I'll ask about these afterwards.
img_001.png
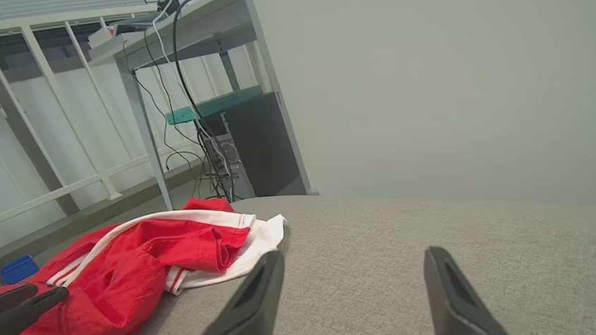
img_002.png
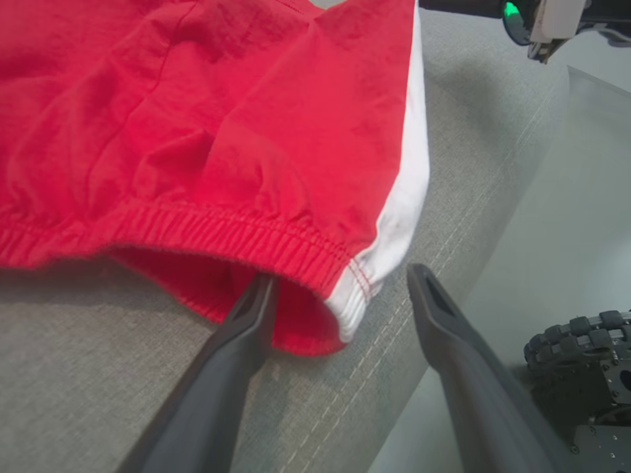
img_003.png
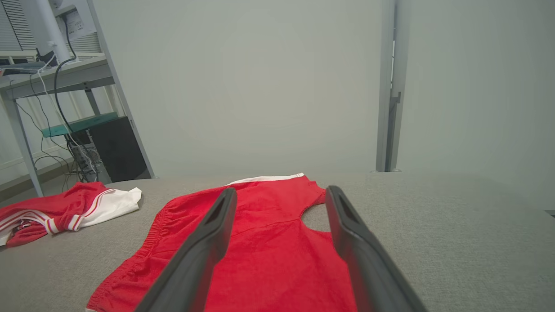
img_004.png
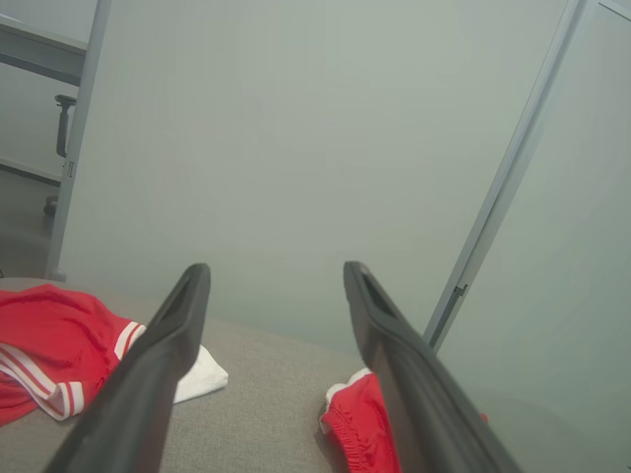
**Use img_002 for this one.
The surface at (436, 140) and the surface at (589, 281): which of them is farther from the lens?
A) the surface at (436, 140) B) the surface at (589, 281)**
B

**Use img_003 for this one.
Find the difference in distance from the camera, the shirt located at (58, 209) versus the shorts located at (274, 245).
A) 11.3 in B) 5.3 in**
B

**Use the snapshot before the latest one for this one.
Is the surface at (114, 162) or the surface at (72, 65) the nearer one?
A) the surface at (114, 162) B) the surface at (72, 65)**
B

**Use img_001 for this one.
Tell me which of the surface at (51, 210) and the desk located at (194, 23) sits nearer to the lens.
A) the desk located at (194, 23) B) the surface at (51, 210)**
A

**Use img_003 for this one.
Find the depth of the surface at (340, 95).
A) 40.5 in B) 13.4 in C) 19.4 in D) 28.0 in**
D

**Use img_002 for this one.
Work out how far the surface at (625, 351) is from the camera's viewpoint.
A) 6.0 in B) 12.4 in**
B

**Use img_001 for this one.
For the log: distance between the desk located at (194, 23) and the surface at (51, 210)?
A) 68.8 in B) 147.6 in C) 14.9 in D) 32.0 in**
A

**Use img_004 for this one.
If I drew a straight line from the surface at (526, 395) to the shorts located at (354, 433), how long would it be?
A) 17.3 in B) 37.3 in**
B

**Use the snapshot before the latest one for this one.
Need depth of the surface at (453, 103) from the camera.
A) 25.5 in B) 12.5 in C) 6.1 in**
A

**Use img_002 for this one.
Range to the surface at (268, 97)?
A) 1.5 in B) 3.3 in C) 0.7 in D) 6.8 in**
D

